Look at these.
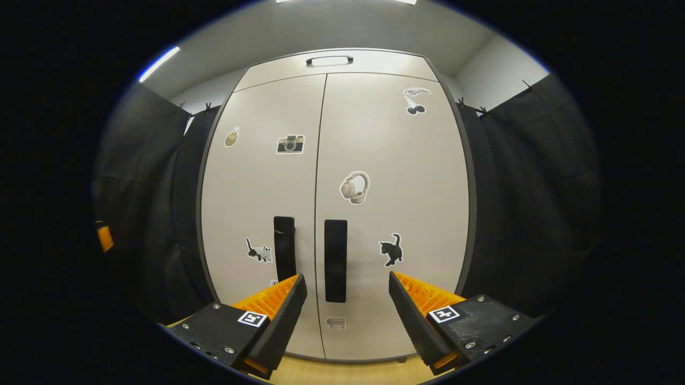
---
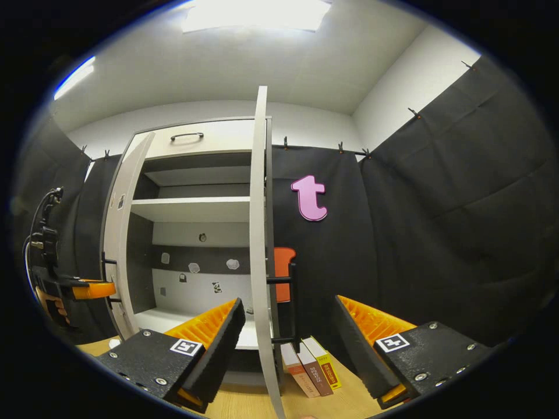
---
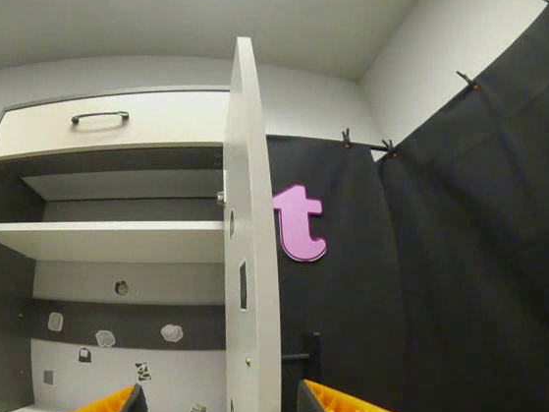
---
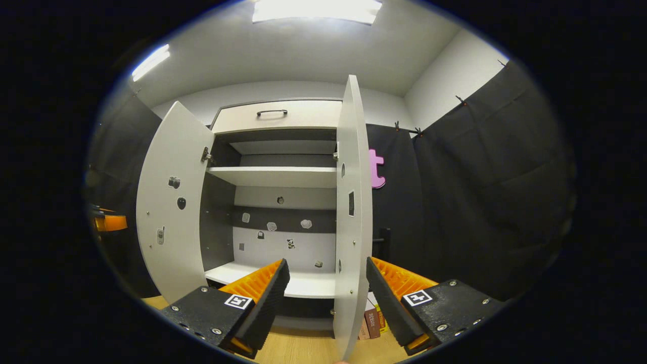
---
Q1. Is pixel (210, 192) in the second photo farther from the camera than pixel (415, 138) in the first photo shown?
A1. yes

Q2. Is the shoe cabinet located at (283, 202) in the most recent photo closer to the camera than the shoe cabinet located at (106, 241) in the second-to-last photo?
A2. no

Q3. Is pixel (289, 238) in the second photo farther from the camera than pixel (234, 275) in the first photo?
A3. yes

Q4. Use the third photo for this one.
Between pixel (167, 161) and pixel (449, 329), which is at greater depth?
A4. pixel (449, 329)

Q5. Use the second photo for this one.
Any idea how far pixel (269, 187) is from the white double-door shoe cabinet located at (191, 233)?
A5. about 434 millimetres

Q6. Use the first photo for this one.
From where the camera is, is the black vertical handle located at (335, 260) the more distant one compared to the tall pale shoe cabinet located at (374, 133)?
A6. no

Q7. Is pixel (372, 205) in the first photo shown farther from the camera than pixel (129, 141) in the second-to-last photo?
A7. no

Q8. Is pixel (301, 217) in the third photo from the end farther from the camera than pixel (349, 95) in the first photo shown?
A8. yes

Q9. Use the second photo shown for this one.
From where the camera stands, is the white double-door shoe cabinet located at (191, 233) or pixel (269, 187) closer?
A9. pixel (269, 187)

